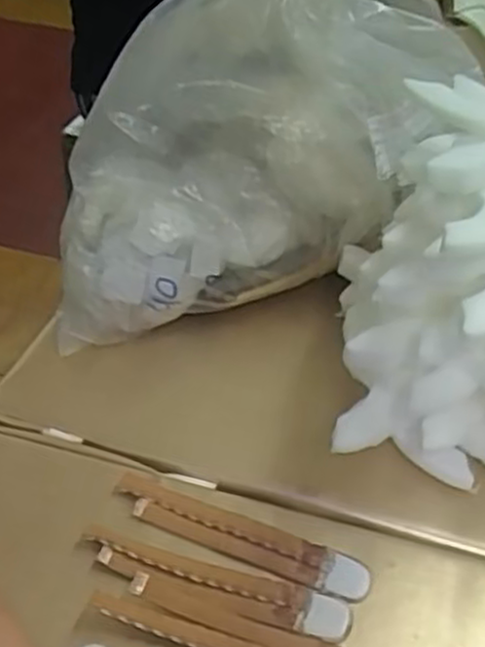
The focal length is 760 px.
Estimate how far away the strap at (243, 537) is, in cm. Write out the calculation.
Edges: (115, 487), (369, 589)
Real size ≈ 15.6 cm
Apparent size = √((369 - 115)² + (589 - 487)²) = 274 px
Distance from the camera = focal length × real size / apparent size = 760 × 15.6 / 274 = 43.3 cm
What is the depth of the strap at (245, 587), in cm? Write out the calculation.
Edges: (83, 539), (351, 626)
Real size ≈ 15.2 cm
Apparent size = √((351 - 83)² + (626 - 539)²) = 282 px
Distance from the camera = focal length × real size / apparent size = 760 × 15.2 / 282 = 41.0 cm
